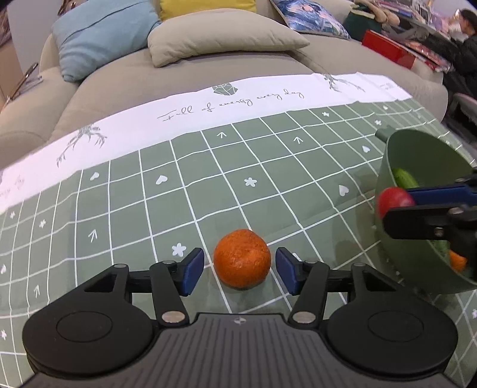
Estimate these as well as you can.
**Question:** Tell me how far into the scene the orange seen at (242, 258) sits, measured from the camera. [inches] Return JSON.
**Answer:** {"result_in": 6.3}

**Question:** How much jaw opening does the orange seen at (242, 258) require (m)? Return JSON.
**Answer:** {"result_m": 0.045}

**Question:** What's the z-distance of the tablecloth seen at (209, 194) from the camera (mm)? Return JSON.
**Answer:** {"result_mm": 242}

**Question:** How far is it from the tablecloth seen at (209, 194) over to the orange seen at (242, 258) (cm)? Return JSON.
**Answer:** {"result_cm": 10.2}

